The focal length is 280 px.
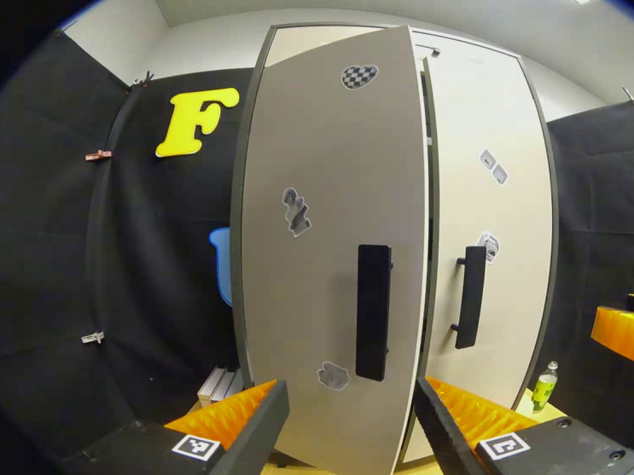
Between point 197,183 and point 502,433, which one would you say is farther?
point 197,183

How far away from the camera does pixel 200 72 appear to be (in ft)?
2.957

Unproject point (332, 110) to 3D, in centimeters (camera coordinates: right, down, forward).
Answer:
(1.4, -17.5, 29.8)

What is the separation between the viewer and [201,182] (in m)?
0.914

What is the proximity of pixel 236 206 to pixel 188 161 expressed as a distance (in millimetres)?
676

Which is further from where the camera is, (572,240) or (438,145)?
(572,240)

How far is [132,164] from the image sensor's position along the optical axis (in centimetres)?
86.0

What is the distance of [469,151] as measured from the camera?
10.29 inches

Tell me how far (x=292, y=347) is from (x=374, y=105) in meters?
0.349

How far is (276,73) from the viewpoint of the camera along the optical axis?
1.241 ft

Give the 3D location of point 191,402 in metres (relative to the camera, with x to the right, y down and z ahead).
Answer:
(-0.570, 0.774, 0.874)

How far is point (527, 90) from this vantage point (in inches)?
12.81

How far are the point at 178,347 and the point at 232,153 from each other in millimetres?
849

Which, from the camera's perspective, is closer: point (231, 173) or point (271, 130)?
point (271, 130)

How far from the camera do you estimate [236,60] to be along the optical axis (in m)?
0.925

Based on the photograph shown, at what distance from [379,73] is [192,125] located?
2.956 feet

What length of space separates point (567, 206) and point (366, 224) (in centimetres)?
123.8

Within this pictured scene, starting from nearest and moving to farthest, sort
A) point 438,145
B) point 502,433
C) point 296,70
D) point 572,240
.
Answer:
point 502,433 < point 438,145 < point 296,70 < point 572,240

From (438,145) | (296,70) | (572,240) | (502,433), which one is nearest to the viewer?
(502,433)

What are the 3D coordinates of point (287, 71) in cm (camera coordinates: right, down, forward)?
(-5.8, -30.3, 36.0)

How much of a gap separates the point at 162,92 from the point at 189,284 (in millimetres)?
930

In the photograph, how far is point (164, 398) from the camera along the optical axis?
841 millimetres

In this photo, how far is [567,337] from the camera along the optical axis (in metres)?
0.710
